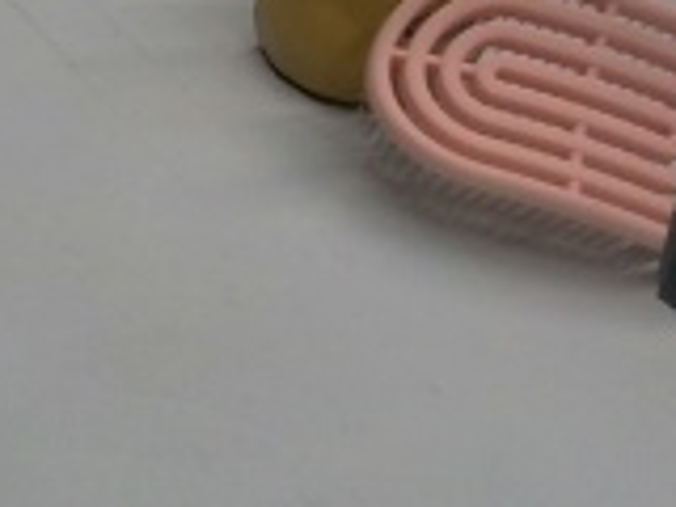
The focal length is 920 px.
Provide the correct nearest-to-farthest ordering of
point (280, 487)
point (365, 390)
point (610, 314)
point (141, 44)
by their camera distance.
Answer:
point (280, 487)
point (365, 390)
point (610, 314)
point (141, 44)

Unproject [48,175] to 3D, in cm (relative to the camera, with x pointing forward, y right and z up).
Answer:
(24.7, -8.1, 2.2)

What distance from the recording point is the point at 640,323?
26.5 cm

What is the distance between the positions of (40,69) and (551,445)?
0.634 ft

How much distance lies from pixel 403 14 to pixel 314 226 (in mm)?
71

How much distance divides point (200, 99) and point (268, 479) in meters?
0.153

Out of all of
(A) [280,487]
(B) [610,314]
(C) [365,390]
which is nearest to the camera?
(A) [280,487]

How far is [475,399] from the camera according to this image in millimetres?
223

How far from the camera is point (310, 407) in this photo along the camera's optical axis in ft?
0.674

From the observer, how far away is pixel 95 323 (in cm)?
20.7

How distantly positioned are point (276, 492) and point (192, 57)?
18.7cm

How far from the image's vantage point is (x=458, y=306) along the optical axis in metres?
0.249

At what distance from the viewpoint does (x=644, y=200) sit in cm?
26.4

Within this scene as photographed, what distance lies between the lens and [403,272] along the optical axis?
0.837ft

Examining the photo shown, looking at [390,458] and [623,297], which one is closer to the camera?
[390,458]

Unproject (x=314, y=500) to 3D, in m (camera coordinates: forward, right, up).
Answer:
(0.186, -0.005, -0.048)

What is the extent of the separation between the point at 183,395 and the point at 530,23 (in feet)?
0.530

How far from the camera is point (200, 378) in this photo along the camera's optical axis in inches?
8.01

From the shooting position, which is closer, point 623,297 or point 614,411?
point 614,411

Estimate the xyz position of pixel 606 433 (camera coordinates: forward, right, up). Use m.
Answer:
(0.226, 0.059, -0.040)

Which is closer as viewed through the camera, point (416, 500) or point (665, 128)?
point (416, 500)

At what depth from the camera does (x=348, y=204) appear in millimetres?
275
